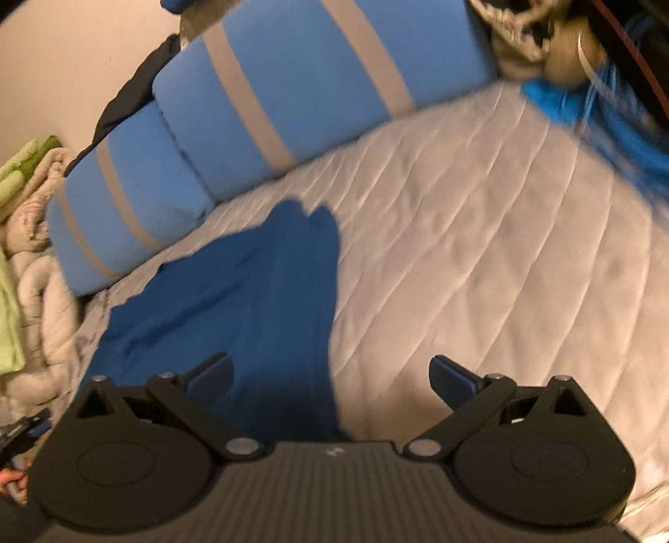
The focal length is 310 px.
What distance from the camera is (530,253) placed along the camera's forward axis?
0.20 meters

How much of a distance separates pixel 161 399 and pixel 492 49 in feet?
1.85

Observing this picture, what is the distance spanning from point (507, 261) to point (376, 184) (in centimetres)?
20.7

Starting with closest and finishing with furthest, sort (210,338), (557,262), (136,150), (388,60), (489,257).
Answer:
(557,262)
(489,257)
(210,338)
(388,60)
(136,150)

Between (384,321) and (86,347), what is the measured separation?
0.82m

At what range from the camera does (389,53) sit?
1.226 ft

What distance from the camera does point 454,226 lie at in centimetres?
26.2

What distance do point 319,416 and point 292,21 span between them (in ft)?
1.77

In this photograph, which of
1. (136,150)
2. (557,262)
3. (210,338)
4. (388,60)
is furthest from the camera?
(136,150)

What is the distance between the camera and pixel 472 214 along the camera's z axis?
0.26 meters

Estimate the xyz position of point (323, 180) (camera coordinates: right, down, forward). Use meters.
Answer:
(-0.017, -0.157, 0.460)

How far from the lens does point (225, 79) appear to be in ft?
1.42

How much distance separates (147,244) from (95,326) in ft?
0.99

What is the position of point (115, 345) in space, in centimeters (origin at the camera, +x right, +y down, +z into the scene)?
(-37.3, 10.6, 42.8)

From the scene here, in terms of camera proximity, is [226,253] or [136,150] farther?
[136,150]

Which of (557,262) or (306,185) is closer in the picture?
(557,262)

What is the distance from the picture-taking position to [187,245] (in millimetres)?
603

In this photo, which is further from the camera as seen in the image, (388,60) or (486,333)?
(388,60)

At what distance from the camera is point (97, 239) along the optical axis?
2.081 feet

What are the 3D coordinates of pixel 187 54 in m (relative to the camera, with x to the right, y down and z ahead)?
(-0.278, -0.435, 0.424)

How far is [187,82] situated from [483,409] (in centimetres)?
63.7

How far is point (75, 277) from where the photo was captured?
27.14 inches

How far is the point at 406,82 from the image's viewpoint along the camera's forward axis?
0.40 metres
